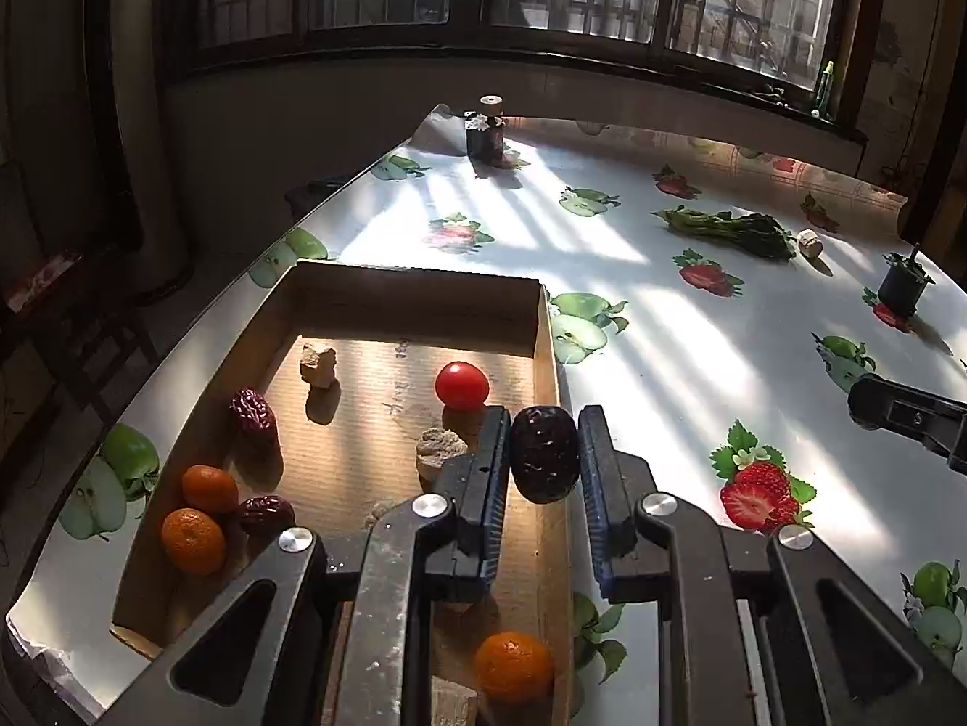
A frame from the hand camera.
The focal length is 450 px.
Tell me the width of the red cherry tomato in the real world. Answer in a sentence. Measured across, the red cherry tomato comes to 0.032 m.
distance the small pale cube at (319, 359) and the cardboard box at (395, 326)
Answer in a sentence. The Euclidean distance from the small pale cube at (319, 359) to the cardboard box at (395, 326) measures 0.076 m.
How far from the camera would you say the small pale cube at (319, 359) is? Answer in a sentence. The camera is separated from the small pale cube at (319, 359) by 0.253 m.
